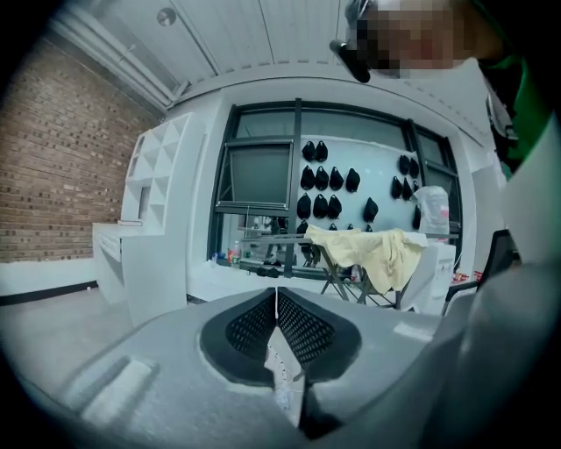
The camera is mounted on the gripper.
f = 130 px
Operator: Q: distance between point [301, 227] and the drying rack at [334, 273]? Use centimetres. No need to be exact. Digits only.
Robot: 84
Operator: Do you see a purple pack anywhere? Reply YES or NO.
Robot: NO
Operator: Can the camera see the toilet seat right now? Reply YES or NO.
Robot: NO
